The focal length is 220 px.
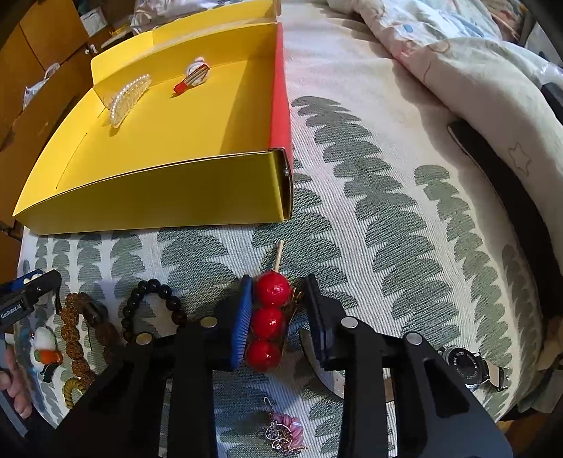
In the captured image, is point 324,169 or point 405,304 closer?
point 405,304

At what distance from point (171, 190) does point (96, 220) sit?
0.09 metres

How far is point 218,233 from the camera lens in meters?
0.13

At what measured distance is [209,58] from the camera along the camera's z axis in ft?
0.72

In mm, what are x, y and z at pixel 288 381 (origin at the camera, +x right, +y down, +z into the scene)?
(4, 87, 104)

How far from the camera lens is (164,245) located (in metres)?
0.13

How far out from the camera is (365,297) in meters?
0.11

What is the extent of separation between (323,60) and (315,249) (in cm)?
24.4

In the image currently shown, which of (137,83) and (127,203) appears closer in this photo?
(127,203)

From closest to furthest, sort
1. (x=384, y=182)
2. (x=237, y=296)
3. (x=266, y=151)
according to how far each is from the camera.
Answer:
(x=266, y=151) → (x=237, y=296) → (x=384, y=182)

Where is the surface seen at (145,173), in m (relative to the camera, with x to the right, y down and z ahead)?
(-0.059, -0.024, 0.081)

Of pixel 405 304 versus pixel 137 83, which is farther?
pixel 137 83

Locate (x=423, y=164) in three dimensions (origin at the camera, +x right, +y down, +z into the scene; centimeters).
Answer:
(11.8, -5.3, 15.0)

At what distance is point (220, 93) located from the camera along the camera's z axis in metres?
0.19

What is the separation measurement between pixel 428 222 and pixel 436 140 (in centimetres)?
10.6

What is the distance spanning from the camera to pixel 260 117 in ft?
0.53

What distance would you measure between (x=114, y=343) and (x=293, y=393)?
0.422 feet

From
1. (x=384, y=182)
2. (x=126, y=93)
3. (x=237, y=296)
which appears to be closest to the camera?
(x=237, y=296)

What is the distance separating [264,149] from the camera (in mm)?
146

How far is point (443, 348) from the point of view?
0.10 metres

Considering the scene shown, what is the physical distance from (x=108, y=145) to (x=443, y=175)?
13.56 inches

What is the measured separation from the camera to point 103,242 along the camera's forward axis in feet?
0.49
